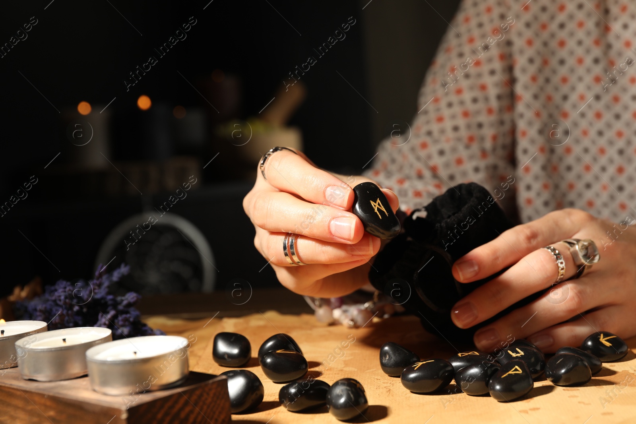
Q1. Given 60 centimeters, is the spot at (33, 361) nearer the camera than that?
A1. Yep.

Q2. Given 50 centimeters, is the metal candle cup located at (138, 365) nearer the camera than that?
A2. Yep.

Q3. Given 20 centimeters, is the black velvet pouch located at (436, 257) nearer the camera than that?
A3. Nope.

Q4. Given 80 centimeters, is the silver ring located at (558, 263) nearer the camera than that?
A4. Yep.

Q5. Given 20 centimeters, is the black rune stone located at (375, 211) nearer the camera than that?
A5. Nope.

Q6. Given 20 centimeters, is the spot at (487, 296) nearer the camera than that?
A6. Nope.

